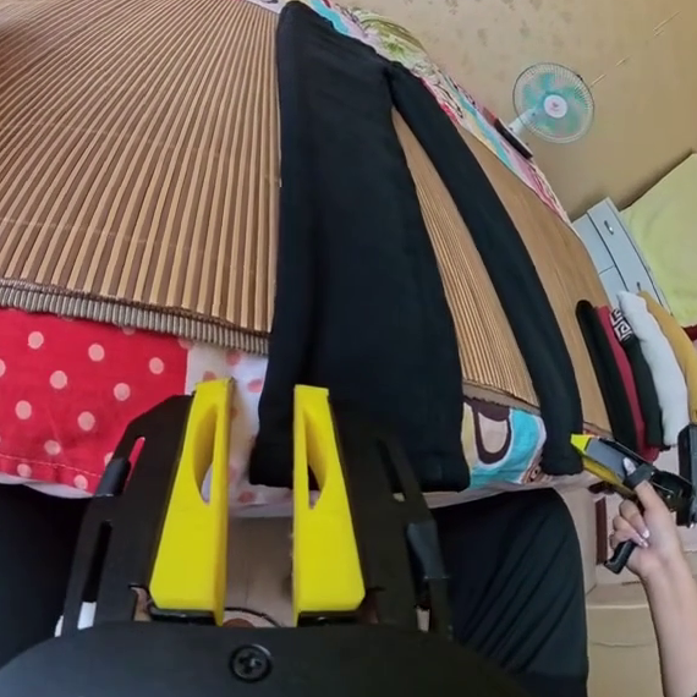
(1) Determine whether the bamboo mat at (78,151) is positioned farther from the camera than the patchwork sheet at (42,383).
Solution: yes
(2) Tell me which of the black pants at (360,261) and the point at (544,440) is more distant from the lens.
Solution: The point at (544,440) is the more distant one.
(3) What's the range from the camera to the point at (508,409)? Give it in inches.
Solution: About 11.7 inches.
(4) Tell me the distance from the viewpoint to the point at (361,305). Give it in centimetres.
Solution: Approximately 22.0 centimetres.
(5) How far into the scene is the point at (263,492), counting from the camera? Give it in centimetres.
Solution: Somewhere near 15.3 centimetres.
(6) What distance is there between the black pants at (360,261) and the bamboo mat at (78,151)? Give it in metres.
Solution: I'd say 0.198 metres.
